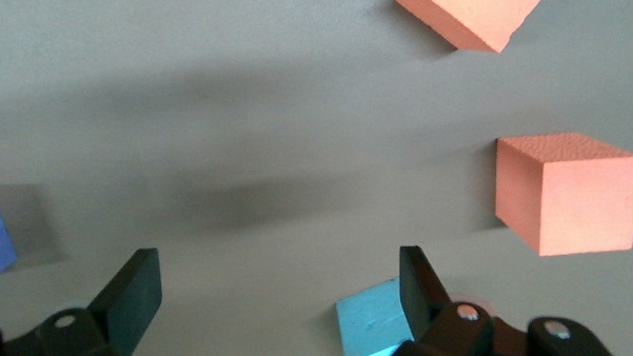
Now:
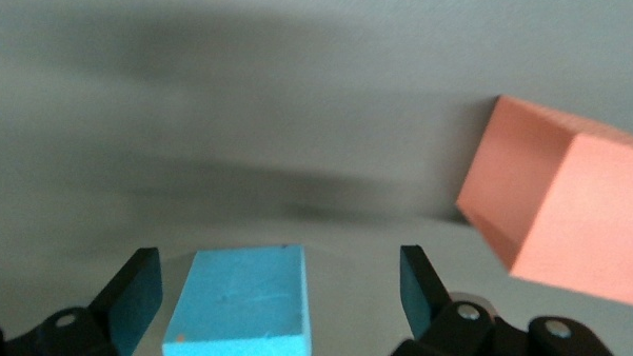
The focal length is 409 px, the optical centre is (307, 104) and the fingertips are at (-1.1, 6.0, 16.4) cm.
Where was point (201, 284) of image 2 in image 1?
[351, 321]
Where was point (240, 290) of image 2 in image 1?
[377, 317]
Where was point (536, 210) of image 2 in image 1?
[539, 213]
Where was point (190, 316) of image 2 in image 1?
[354, 342]
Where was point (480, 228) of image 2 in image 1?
[514, 228]
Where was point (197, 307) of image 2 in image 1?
[356, 335]
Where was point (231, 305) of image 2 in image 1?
[376, 329]
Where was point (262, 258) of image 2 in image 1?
[381, 292]
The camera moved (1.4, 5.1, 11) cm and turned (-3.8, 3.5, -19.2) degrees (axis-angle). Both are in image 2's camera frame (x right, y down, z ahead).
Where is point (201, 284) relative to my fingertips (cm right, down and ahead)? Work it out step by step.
Same point in image 1: (351, 321)
Lens distortion: small
Without the rotation = (351, 321) rotated by (3.8, -3.5, 19.2) degrees = (258, 286)
Shift in x = 258 − 201 = 57 px
Pixels from centre = 258 − 307 = -49 px
Depth = (focal length × move right − pixels from centre × move ahead) / shift = (409 × 1.4 − (-49) × 11) / 57 = (572.6 − (-539)) / 57 = 1111.6 / 57 = 19.5 cm
Right of the camera = (x − centre x) × depth / focal length = (201 − 307) × 19.5 / 409 = -5.1 cm
Down from the camera = (y − centre y) × depth / focal length = (284 − 104) × 19.5 / 409 = 8.6 cm
Offset = (right, down, depth) − fingertips = (-5.1, 8.6, 19.5) − (-1.1, 6.0, 16.4) = (-4.0, 2.6, 3.1) cm
Would closing now pinch that exact spot? no
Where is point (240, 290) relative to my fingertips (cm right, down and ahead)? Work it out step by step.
Same point in image 1: (377, 317)
Lens distortion: small
Without the rotation = (377, 317) rotated by (3.8, -3.5, 19.2) degrees = (283, 290)
Shift in x = 283 − 240 = 43 px
Pixels from centre = 283 − 307 = -24 px
Depth = (focal length × move right − pixels from centre × move ahead) / shift = (409 × 1.4 − (-24) × 11) / 43 = (572.6 − (-264)) / 43 = 836.6 / 43 = 19.5 cm
Right of the camera = (x − centre x) × depth / focal length = (240 − 307) × 19.5 / 409 = -3.2 cm
Down from the camera = (y − centre y) × depth / focal length = (290 − 104) × 19.5 / 409 = 8.9 cm
Offset = (right, down, depth) − fingertips = (-3.2, 8.9, 19.5) − (-1.1, 6.0, 16.4) = (-2.1, 2.9, 3.1) cm
Would closing now pinch that exact spot? no
